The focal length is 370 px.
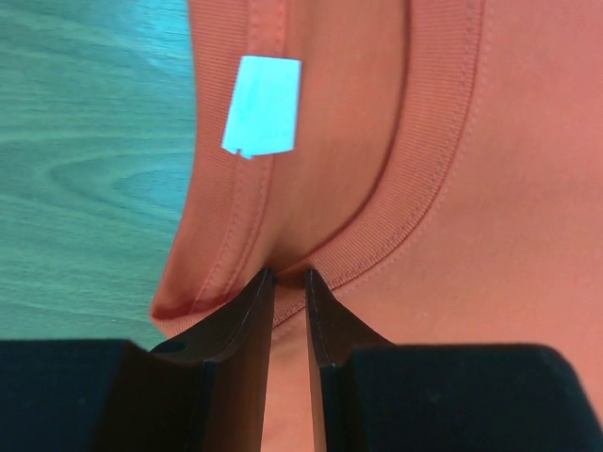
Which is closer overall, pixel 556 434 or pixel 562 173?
pixel 556 434

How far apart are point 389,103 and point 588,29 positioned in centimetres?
6.1

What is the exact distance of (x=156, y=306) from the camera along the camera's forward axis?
0.518 ft

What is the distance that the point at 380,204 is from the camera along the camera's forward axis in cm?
13.7

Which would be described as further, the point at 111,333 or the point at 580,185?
the point at 111,333

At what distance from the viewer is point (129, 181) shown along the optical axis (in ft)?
0.443

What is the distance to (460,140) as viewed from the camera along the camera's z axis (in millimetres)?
125

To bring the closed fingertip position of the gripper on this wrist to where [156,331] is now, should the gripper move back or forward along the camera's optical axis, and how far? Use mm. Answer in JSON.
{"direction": "forward", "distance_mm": 20}

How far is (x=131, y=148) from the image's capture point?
0.129 meters

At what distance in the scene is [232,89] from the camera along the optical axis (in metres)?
0.118

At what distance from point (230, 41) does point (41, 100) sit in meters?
0.067

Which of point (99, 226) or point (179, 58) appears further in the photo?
point (99, 226)

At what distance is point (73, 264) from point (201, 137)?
0.080 metres

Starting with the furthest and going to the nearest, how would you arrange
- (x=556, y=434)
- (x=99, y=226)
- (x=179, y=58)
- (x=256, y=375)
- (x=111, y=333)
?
(x=111, y=333), (x=99, y=226), (x=179, y=58), (x=256, y=375), (x=556, y=434)

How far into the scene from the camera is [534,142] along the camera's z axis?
0.126 meters

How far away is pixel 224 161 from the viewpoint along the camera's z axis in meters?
0.129

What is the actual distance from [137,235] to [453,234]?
0.406ft

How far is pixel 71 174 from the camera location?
134mm

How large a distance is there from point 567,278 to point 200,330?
149 mm

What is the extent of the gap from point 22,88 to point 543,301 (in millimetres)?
214

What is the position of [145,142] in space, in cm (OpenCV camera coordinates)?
(-5.5, -3.1, 12.8)

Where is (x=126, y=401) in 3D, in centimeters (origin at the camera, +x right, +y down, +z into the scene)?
(-1.7, 1.6, 3.5)

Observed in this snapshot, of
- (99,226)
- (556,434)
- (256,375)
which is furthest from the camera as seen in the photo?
(99,226)

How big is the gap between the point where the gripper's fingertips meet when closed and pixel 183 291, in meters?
0.044

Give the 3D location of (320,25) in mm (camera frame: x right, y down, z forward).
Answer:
(5, -62, 111)

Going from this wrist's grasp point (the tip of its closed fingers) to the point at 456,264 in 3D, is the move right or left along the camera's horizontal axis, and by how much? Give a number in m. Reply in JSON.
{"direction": "right", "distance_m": 0.068}

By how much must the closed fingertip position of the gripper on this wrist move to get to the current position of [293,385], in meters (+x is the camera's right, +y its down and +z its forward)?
(0.001, 0.056, 0.028)
